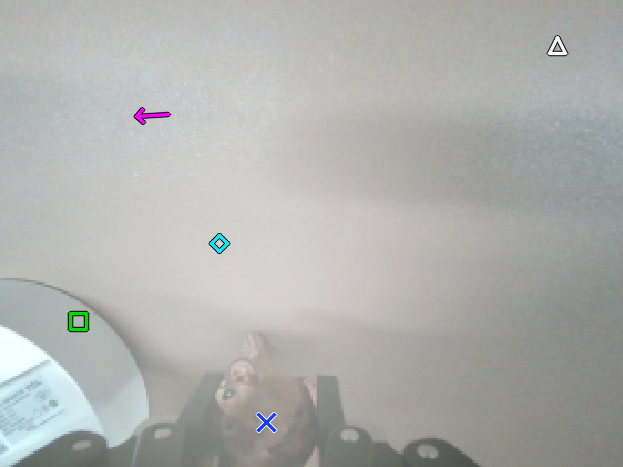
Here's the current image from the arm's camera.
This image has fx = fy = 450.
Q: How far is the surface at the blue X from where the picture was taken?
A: 128 mm
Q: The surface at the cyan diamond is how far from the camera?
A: 183 mm
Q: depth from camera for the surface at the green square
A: 181 mm
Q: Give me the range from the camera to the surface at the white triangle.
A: 159 mm
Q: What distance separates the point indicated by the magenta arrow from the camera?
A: 174 mm
